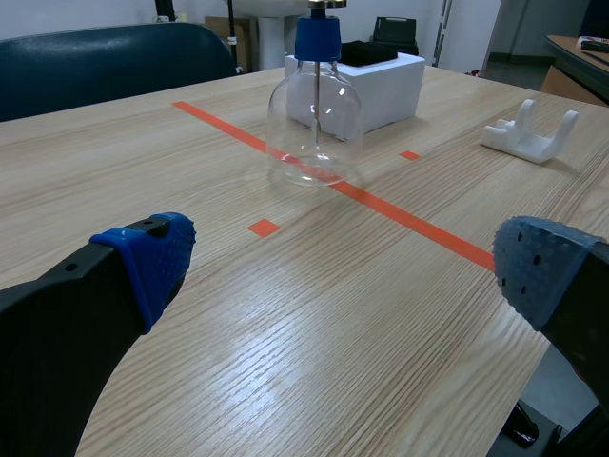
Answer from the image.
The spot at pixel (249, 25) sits 87.3 in from the camera.
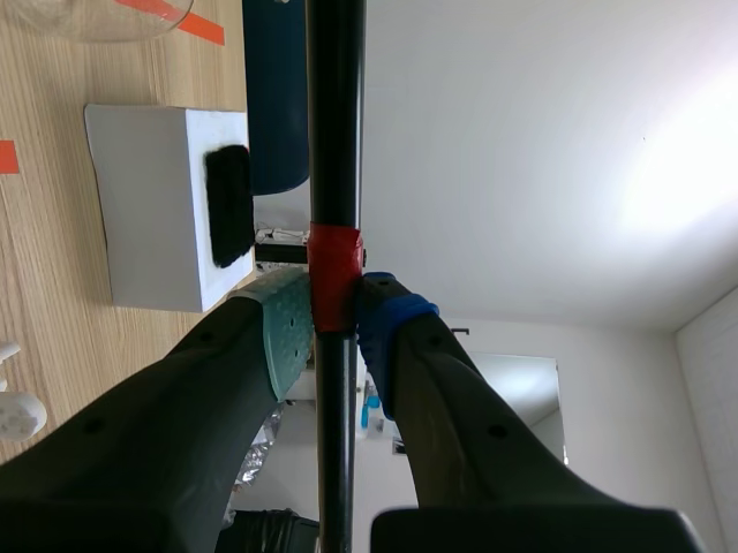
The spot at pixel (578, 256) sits 89.7 in from the camera.
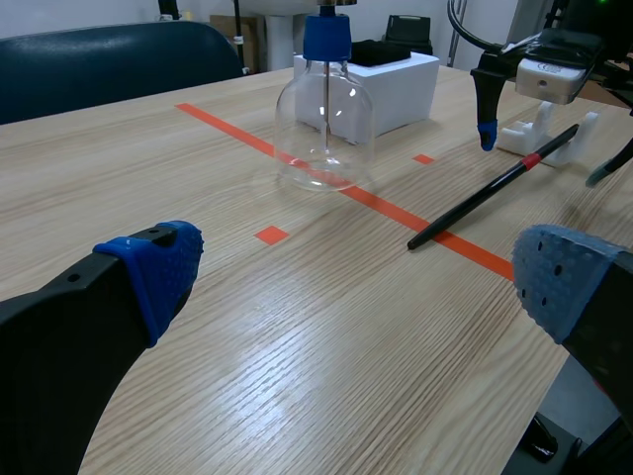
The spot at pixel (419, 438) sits 7.1 in from the camera.
